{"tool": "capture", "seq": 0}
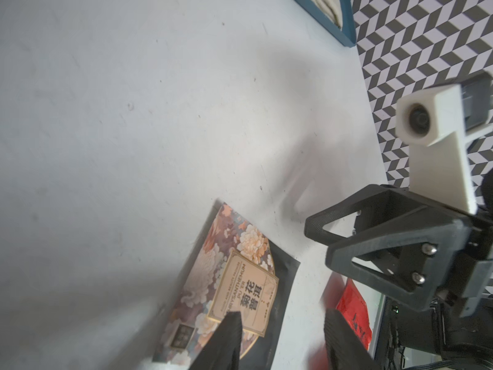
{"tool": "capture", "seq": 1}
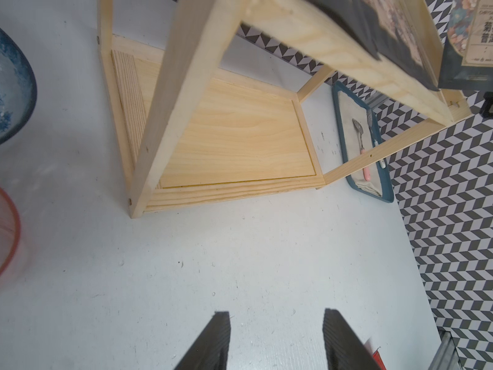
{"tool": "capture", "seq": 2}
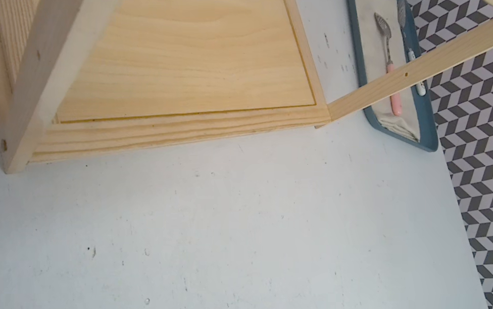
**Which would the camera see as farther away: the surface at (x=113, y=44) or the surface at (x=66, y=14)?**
surface at (x=113, y=44)

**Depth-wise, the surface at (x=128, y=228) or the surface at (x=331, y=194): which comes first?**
surface at (x=128, y=228)

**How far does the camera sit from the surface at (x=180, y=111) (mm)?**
259

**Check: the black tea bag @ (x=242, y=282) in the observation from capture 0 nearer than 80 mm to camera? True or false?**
False.

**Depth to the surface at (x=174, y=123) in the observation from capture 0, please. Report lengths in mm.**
119

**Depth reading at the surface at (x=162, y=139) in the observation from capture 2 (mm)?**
243

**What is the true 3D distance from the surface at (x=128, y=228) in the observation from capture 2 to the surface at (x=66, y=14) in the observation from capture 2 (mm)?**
171

